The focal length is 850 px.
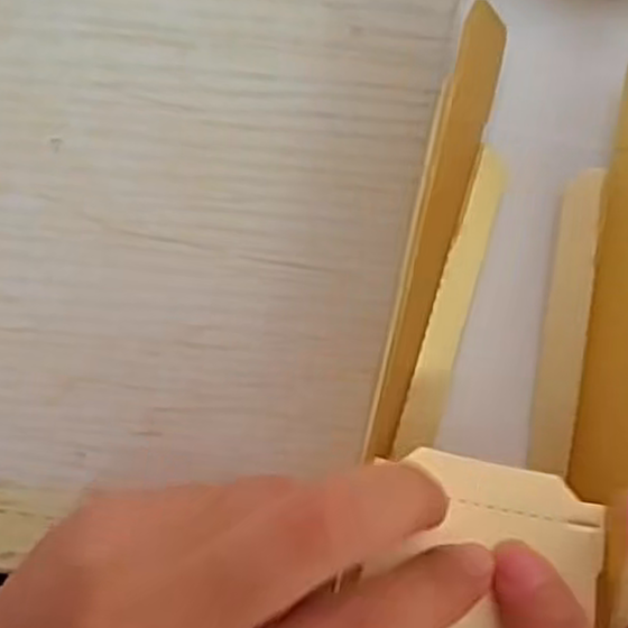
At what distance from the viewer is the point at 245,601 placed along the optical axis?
14.7cm

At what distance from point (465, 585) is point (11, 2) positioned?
18.1 cm

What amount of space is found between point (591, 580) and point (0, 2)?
0.659ft

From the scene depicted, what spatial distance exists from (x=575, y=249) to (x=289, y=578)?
0.112m

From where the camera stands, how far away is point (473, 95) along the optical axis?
0.208 metres

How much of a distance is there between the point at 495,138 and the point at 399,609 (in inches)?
4.54

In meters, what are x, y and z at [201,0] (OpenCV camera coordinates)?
(-0.029, -0.082, 0.218)

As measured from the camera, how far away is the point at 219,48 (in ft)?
0.715

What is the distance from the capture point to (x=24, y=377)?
0.214 m

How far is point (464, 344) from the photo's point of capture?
0.214 metres

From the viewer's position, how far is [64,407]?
0.214 m

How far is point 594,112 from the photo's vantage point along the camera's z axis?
21.1 centimetres

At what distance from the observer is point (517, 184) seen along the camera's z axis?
213mm

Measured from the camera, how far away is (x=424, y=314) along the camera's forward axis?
211 mm

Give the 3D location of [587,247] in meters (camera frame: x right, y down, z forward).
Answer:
(0.067, -0.017, 0.212)

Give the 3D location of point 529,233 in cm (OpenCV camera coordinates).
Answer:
(5.4, -2.0, 21.4)

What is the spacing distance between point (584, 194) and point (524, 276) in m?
0.025

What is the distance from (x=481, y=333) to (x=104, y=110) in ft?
0.369
